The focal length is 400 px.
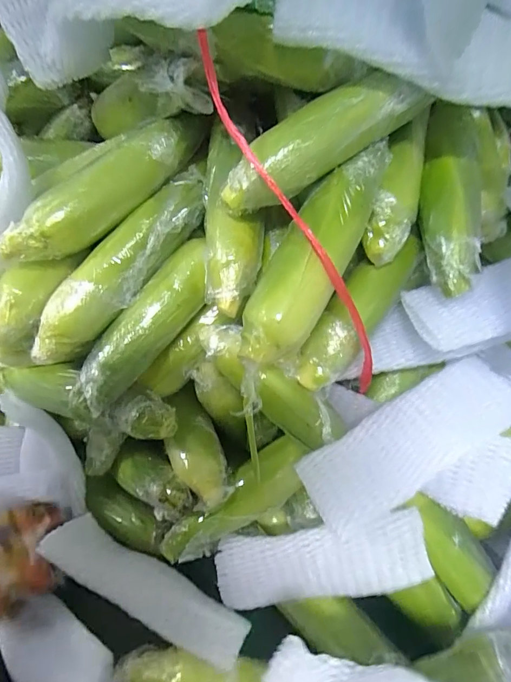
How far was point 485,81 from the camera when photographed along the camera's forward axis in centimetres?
28.7

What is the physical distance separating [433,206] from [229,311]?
0.205 meters

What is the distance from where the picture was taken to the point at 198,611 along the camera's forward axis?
1.235 feet

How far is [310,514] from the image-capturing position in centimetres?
43.3

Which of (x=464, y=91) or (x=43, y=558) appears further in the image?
(x=43, y=558)

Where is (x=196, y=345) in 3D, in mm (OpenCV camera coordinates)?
(-60, 5, 406)

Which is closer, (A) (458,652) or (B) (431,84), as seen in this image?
(B) (431,84)

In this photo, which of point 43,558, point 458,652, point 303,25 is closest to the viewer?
point 303,25

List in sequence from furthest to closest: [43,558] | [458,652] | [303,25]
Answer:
[43,558]
[458,652]
[303,25]

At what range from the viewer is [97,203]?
0.341m

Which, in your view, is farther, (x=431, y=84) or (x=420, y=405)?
(x=420, y=405)

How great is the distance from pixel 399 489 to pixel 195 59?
0.383 metres

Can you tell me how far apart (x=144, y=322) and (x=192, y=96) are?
0.197 meters

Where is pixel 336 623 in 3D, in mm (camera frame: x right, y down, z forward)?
(79, 274, 386)

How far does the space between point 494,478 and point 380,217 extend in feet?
0.799

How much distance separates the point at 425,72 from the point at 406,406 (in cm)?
26.8

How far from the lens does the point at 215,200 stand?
1.149 feet

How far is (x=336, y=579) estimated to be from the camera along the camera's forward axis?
1.225 ft

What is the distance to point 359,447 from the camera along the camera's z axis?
0.353m

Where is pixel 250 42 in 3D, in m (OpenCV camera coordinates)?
(-0.004, -0.241, 0.321)

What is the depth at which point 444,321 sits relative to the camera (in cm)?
35.4

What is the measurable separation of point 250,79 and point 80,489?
449 mm

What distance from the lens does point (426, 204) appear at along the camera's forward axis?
1.181ft
